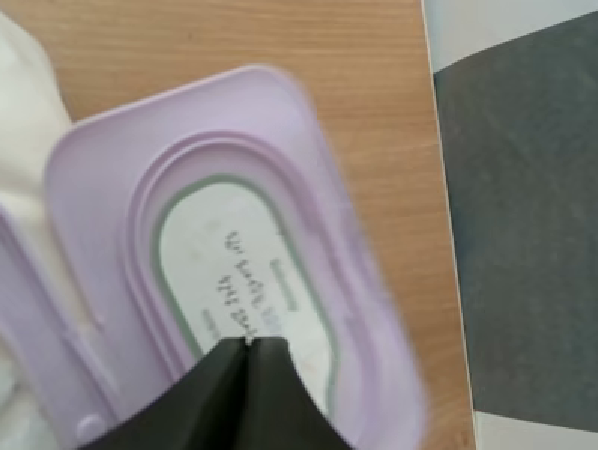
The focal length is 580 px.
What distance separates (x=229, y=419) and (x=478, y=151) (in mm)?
193

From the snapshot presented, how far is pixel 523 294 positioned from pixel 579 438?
0.058 m

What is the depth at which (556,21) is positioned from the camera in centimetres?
21.4

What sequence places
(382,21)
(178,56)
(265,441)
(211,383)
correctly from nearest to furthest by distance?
1. (265,441)
2. (211,383)
3. (178,56)
4. (382,21)

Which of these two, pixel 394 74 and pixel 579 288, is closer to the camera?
pixel 579 288

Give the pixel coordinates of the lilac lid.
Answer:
[235,255]

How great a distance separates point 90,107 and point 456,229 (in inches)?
6.36

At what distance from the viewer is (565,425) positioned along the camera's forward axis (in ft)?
0.740

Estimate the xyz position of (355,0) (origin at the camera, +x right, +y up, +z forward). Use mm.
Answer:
(24, 96, 245)

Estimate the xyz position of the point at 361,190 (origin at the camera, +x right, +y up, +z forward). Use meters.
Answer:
(0.026, 0.014, 0.239)

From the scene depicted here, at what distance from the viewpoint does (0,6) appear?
0.178m

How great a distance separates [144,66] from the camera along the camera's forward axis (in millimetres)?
199

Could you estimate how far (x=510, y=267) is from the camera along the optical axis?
0.795 ft

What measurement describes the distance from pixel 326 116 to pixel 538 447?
0.159 metres

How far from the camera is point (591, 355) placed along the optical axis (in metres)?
0.216

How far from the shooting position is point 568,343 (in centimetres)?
22.3

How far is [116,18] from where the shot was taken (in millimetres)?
195

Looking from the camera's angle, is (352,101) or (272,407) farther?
(352,101)
